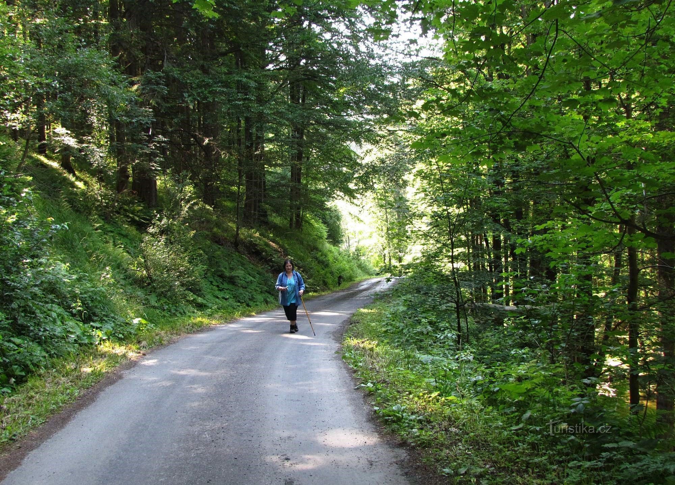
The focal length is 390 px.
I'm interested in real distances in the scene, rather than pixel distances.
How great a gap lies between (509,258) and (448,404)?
8.79 m

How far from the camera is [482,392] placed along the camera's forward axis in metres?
4.96

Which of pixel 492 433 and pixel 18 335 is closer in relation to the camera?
pixel 492 433

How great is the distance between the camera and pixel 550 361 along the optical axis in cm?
573

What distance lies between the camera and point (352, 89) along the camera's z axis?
1716 centimetres

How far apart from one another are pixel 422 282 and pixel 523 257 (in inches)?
149

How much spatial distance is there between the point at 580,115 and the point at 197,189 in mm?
16293

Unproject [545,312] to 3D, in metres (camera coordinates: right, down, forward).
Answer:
(3.20, 1.07, 6.06)

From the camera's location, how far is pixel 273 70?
17.7m

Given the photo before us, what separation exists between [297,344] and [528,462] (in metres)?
5.99

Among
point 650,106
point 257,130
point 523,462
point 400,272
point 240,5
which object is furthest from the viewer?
point 257,130

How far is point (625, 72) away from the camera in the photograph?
13.8 feet

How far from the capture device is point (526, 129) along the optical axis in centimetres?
382

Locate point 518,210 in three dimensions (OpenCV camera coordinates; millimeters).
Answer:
(4592, -819, 10016)

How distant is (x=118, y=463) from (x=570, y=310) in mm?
5763

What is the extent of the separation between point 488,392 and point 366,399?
1567mm

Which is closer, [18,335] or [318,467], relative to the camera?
[318,467]

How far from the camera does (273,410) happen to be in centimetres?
489

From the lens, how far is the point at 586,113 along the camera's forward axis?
4934 millimetres

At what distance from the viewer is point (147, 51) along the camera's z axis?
15117 millimetres

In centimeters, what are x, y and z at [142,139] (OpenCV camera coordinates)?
(-664, -350, 1344)

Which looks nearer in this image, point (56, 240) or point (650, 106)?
point (650, 106)

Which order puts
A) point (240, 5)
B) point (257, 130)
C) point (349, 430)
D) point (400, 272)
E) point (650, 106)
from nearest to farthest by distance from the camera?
point (349, 430) → point (650, 106) → point (400, 272) → point (240, 5) → point (257, 130)
